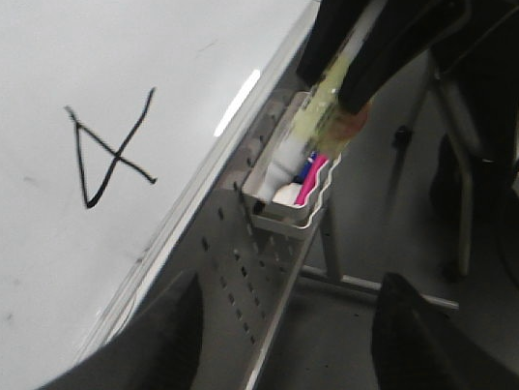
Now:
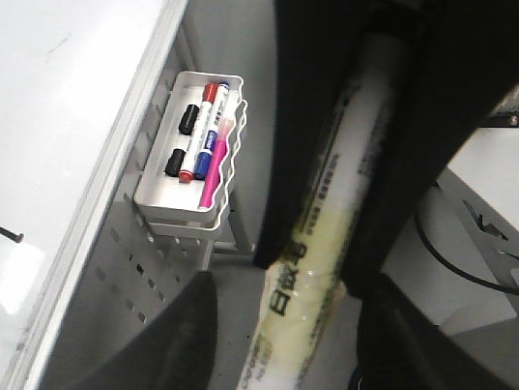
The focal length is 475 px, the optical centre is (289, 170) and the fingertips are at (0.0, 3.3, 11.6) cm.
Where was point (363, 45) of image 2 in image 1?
out of view
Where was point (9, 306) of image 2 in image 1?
[137, 229]
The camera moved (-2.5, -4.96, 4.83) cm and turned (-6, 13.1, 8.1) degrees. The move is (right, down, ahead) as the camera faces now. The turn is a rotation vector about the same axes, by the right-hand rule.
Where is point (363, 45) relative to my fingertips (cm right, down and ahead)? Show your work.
Same point in image 1: out of view, so can't triangulate
Depth by eye ~ 10.3 cm
Right of the camera = (x - centre x) * depth / focal length = (363 - 289) * 10.3 / 475 = 1.6 cm
Down from the camera = (y - centre y) * depth / focal length = (45 - 170) * 10.3 / 475 = -2.7 cm
From the fingertips = (right, down, depth) - fingertips = (1.6, -2.7, 10.3) - (0.0, 3.3, 11.6) = (1.6, -6.0, -1.3) cm
Between the fingers? no
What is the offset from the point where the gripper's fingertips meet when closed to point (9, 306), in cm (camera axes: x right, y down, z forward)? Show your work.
Same point in image 1: (137, 229)
Lens distortion: small
With the camera's turn undone = (137, 229) rotated by (6, -13.1, -8.1) degrees = (16, 213)
Parallax in y = 213 - 306 = -93 px
Pixels from centre = 213 - 170 = 43 px
Depth = (focal length * move down - pixels from centre * move ahead) / parallax = (475 * (-4.96) - 43 * 4.83) / (-93) = (-2356 - 207.69) / (-93) = -2563.69 / (-93) = 27.6 cm
Right of the camera ~ -16.1 cm
Down from the camera ~ 7.8 cm
From the fingertips = (right, down, depth) - fingertips = (-16.1, 7.8, 27.6) - (0.0, 3.3, 11.6) = (-16.1, 4.5, 16.0) cm
Between the fingers? no
